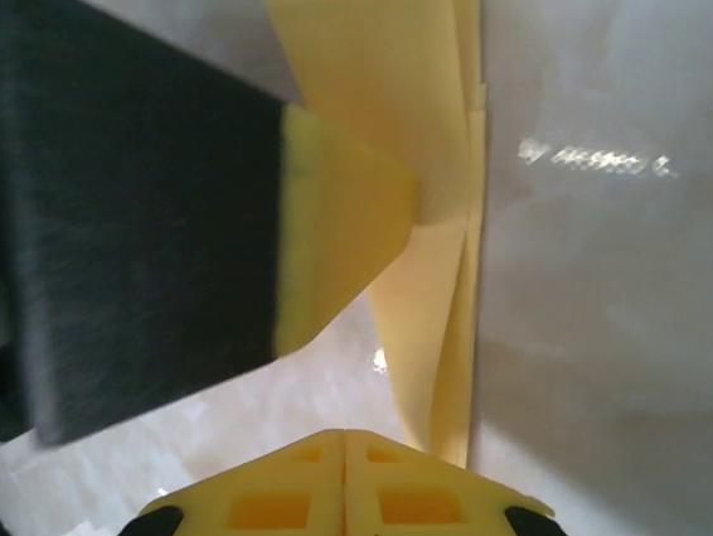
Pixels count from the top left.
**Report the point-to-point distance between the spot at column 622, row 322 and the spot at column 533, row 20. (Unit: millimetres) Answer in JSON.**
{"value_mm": 53}

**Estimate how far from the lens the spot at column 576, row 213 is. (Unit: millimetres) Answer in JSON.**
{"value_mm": 84}

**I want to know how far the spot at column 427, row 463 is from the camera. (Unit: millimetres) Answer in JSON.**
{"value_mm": 76}

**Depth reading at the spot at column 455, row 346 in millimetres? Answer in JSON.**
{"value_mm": 102}

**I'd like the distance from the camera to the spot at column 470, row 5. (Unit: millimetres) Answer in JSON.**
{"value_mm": 88}

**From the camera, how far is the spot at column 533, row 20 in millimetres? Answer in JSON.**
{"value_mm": 83}

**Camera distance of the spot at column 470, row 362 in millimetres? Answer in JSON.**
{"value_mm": 101}

